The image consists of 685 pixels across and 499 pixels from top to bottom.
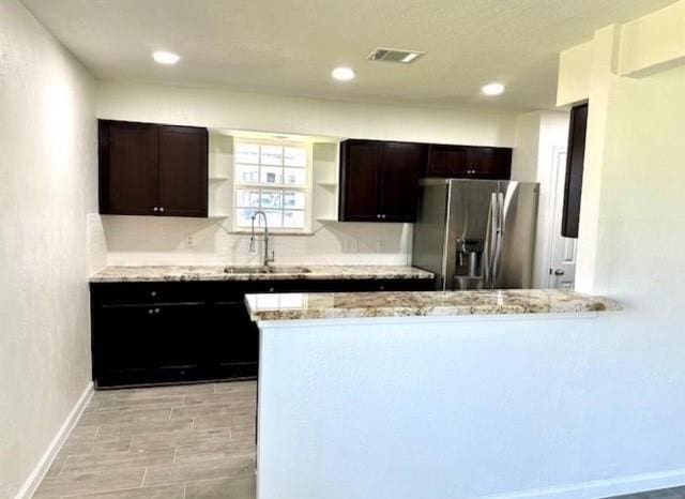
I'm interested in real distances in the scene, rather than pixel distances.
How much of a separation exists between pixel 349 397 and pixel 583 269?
56.7 inches

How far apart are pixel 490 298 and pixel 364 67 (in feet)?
6.02

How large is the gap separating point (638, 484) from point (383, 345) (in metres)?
1.73

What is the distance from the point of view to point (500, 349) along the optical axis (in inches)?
91.9

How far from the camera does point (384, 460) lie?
2244 millimetres

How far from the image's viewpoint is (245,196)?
4.53 meters

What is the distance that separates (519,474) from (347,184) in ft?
9.17

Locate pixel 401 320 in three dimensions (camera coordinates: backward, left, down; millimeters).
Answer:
(-2174, -268, 322)

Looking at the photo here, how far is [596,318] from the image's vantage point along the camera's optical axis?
8.09ft

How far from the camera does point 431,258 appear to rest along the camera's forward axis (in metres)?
4.41

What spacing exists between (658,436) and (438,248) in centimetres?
212

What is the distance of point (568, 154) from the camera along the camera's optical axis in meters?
2.86

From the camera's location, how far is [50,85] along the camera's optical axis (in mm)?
2779

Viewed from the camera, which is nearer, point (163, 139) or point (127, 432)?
point (127, 432)

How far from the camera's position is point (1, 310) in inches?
83.6

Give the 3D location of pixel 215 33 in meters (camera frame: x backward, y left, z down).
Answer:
(-2.69, 0.71, -1.21)

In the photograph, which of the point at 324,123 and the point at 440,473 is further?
the point at 324,123

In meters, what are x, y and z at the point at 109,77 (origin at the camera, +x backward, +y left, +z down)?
(-3.81, 1.85, -1.36)

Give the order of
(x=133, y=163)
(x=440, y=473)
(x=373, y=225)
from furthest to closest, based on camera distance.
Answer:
(x=373, y=225) → (x=133, y=163) → (x=440, y=473)

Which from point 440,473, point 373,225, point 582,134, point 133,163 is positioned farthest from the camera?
point 373,225

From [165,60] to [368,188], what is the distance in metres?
2.04

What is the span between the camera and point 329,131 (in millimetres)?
4418
